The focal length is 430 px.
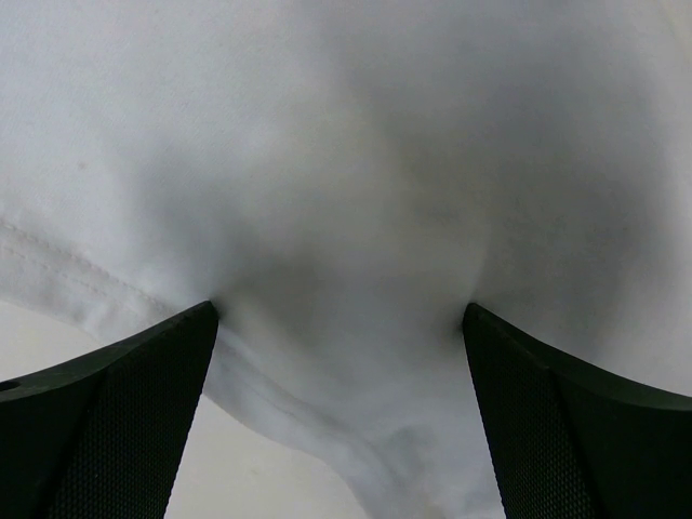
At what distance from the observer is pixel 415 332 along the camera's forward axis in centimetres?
15.1

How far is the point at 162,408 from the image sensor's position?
10.8 cm

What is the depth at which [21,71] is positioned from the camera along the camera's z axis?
11.1 cm

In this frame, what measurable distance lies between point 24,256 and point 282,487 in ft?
0.531

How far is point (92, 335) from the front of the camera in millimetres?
164

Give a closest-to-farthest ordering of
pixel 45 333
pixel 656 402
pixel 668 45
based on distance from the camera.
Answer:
pixel 656 402 → pixel 668 45 → pixel 45 333

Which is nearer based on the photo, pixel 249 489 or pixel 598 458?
pixel 598 458

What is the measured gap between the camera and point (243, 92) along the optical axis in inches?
4.34

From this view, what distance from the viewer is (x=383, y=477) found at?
8.23 inches

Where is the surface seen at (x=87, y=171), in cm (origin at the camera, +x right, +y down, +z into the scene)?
(-8.0, -2.5, 12.5)

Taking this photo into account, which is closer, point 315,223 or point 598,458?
point 598,458

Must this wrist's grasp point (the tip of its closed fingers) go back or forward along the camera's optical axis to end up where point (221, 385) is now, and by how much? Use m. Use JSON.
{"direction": "forward", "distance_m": 0.025}

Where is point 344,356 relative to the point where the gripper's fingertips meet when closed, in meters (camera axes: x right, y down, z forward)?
(0.002, 0.018, 0.010)

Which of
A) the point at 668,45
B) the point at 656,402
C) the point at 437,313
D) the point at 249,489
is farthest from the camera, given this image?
the point at 249,489

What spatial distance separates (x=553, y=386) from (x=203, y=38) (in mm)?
111

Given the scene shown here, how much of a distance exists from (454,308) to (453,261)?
2.0 centimetres

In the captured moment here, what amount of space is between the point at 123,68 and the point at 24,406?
0.279ft

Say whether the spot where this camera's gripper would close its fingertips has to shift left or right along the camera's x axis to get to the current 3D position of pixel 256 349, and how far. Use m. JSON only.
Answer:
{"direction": "left", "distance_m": 0.032}

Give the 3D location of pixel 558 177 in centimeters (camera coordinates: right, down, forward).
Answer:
(5.7, -2.2, 11.8)

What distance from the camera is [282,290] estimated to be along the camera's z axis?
14.4cm

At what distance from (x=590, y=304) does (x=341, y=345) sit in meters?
0.087

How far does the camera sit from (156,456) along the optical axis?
104 millimetres

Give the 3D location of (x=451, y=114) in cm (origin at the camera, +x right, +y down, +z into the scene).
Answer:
(2.5, -3.7, 10.9)

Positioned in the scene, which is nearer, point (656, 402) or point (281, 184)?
point (656, 402)

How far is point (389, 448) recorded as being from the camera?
193 mm

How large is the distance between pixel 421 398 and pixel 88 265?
0.437ft

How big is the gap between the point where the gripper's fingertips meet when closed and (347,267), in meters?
0.020
